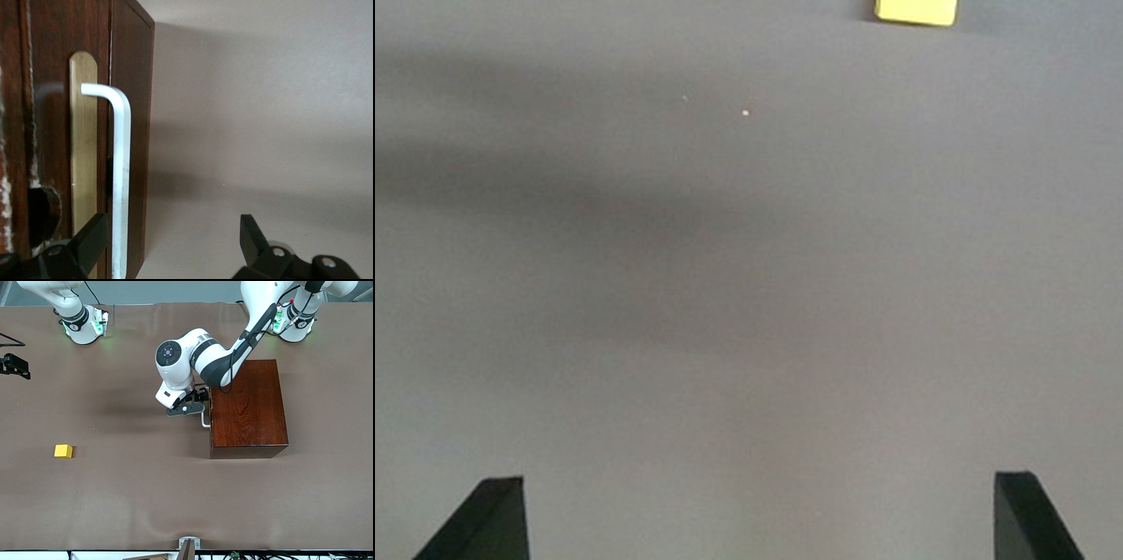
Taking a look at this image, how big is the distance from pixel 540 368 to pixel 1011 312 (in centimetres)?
37.9

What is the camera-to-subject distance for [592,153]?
598 mm

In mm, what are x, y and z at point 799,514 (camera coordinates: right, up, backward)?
(44, -197, -696)

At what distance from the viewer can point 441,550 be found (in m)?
0.130

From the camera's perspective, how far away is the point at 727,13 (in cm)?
54.9

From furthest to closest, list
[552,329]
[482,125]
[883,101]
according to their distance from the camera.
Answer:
[552,329] → [482,125] → [883,101]

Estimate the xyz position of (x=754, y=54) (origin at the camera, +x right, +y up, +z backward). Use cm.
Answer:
(0.4, 16.2, -55.7)

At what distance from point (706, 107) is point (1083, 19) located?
0.274 meters

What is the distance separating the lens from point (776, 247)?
60.9cm

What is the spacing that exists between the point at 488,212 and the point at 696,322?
0.593ft

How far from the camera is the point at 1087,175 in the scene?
0.562 meters

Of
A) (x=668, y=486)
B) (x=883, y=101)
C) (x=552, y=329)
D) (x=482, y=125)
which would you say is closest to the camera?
(x=883, y=101)

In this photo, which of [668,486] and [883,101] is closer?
[883,101]

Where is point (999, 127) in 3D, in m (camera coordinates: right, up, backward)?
(0.181, 0.110, -0.556)

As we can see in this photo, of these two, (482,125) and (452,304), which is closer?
(482,125)

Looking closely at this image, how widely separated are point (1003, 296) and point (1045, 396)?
0.095 m

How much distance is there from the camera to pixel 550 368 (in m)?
0.669

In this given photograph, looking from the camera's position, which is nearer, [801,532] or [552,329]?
[552,329]

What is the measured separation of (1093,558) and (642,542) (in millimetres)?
387

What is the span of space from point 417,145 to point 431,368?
0.615 ft

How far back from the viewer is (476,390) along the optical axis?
685 mm

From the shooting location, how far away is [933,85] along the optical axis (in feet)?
1.807

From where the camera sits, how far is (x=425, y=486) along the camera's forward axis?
0.726 meters
